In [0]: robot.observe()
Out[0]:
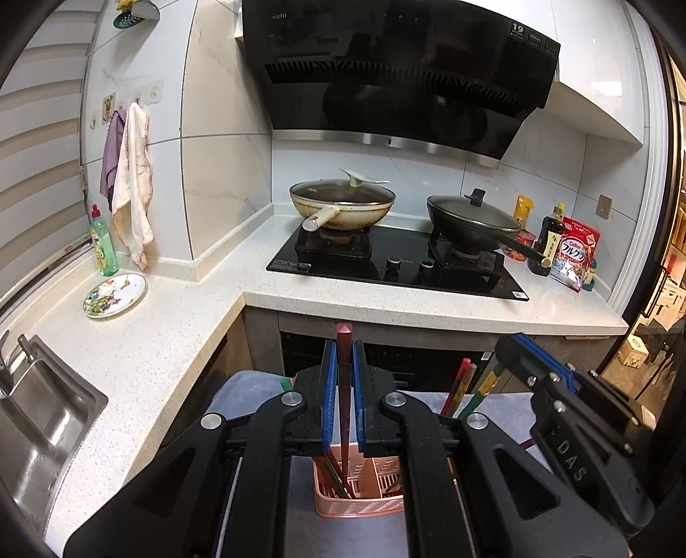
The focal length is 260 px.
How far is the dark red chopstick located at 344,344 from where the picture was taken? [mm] 118 mm
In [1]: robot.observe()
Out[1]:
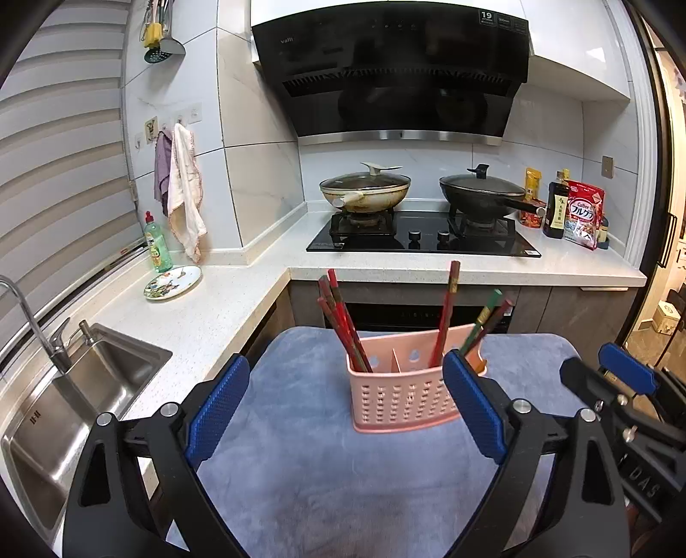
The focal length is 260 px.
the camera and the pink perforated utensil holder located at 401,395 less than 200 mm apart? No
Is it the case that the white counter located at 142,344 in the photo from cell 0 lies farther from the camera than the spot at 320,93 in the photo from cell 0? No
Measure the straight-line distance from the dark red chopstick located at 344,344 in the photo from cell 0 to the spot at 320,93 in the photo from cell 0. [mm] 887 mm
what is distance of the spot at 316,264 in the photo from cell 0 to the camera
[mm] 724 mm
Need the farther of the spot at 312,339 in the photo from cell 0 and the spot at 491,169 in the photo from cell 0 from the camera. The spot at 491,169 in the photo from cell 0
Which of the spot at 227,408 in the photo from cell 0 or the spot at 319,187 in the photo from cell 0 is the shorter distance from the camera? The spot at 227,408 in the photo from cell 0
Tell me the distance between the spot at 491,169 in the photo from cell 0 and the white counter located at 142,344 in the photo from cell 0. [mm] 1290 mm
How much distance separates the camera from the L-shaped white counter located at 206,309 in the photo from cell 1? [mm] 573 mm
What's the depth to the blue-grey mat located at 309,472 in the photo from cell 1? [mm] 295 mm
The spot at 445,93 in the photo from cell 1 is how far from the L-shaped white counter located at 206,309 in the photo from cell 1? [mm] 1064 mm
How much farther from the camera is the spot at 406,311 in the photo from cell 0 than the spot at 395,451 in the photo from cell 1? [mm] 262 mm
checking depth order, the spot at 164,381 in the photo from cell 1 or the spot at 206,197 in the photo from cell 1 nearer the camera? The spot at 164,381 in the photo from cell 1
